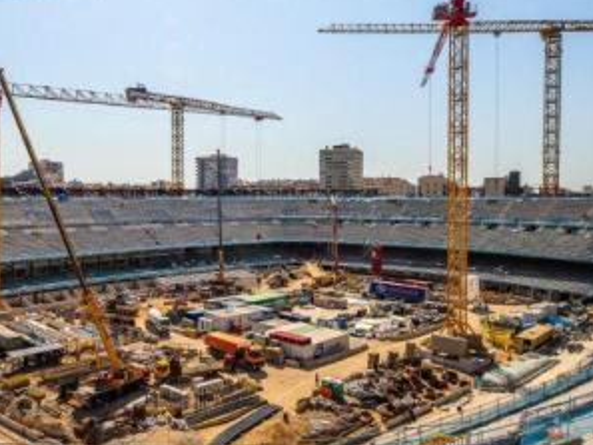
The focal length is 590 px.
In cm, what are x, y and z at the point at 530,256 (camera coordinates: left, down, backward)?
(-2192, 329, -6257)

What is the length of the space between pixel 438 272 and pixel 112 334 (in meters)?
34.8

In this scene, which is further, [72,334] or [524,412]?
[72,334]

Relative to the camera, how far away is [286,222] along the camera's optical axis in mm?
80580

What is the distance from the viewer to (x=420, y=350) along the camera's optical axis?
37.6 m

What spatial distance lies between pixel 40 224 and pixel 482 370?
44.4 meters

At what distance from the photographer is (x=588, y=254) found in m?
59.5

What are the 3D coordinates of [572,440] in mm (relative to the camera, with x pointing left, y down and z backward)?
(-6897, 5608, -16902)

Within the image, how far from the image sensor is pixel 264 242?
7313 centimetres

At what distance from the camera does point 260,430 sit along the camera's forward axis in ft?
84.5

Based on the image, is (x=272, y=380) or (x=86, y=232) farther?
(x=86, y=232)

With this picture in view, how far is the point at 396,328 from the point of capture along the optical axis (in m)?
44.3

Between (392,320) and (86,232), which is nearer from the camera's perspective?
(392,320)

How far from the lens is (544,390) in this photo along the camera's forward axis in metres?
26.6

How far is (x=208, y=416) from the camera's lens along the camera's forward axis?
26.3m

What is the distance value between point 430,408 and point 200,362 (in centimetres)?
1260

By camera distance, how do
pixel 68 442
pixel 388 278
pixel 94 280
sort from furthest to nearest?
1. pixel 388 278
2. pixel 94 280
3. pixel 68 442

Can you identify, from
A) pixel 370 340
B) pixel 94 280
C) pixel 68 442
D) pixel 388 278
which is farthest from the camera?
pixel 388 278

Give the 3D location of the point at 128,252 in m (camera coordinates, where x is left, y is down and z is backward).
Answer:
(17.22, 3.11, -58.79)

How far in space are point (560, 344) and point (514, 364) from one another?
24.1 feet

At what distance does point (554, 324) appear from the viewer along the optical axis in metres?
44.2

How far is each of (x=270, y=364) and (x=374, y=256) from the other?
2788 cm

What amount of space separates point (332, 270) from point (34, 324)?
37161 mm
